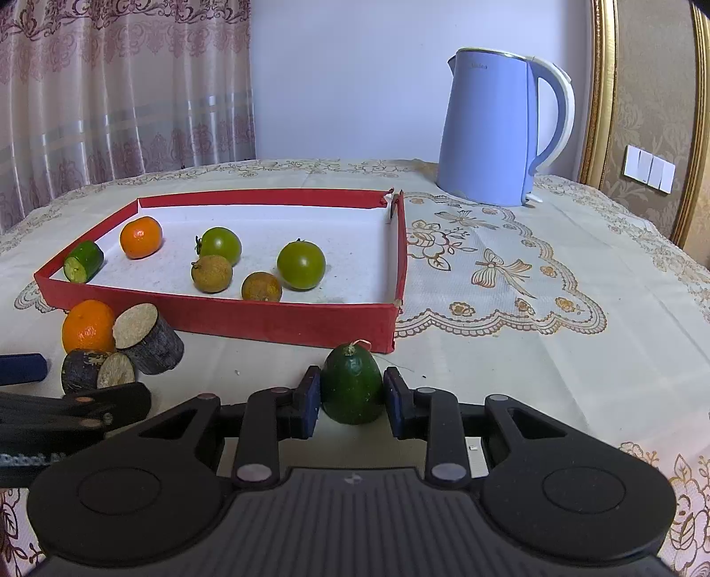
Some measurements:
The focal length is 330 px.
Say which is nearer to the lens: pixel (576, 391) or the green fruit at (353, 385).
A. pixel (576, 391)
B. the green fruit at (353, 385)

B. the green fruit at (353, 385)

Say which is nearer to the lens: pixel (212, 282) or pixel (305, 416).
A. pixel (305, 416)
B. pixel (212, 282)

A. pixel (305, 416)

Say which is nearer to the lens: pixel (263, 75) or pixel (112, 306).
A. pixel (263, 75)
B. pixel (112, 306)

B. pixel (112, 306)

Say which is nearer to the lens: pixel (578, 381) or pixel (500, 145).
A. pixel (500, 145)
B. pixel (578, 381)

B. pixel (578, 381)

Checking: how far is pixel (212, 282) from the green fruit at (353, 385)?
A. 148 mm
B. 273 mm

A. 148 mm

